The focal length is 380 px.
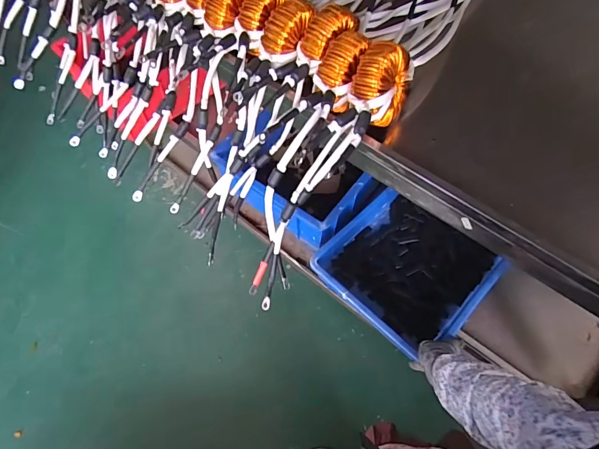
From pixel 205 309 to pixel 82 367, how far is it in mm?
478

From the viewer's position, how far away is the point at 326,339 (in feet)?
4.32

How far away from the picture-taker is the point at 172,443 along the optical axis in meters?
1.26

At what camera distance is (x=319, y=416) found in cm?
122.4

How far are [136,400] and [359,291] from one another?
99.7cm

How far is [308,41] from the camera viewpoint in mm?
510

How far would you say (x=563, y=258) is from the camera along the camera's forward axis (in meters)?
0.41

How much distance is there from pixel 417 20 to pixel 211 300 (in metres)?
1.13

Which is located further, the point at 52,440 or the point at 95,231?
the point at 95,231

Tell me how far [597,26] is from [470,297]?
0.51 m

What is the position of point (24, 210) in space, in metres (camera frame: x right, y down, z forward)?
(-1.178, -0.060, 1.586)

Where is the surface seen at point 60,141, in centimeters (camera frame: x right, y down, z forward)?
(-103.7, -36.0, 161.0)

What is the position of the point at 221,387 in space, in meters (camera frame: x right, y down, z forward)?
(-0.266, 0.551, 1.275)

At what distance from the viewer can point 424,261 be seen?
0.83 meters

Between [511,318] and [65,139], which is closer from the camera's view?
[511,318]

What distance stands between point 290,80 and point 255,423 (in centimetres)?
110.5

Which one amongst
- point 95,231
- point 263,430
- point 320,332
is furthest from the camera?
point 95,231

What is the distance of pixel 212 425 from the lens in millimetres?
1239

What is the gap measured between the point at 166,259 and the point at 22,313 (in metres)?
0.59

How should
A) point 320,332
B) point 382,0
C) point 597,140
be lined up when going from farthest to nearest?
point 320,332 → point 382,0 → point 597,140

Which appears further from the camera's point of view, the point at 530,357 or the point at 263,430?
the point at 263,430

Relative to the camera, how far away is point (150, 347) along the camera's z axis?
1.39 m

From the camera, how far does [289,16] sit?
49.9cm
